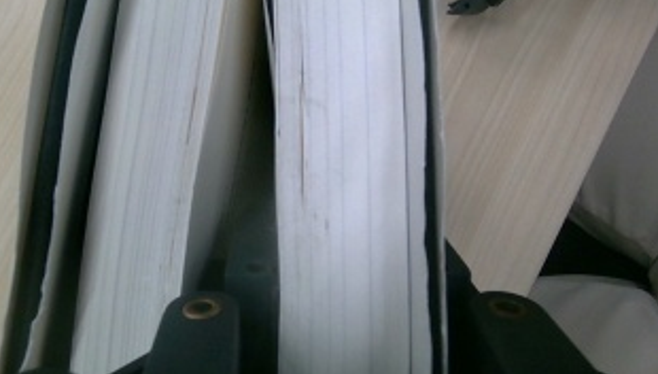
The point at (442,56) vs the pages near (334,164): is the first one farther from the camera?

yes

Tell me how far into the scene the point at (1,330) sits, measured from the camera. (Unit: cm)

26.8cm

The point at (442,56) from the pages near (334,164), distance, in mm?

225mm

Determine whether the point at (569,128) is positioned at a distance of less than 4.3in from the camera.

no

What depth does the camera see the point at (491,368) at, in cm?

6.5cm

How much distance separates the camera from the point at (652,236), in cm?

37.0cm

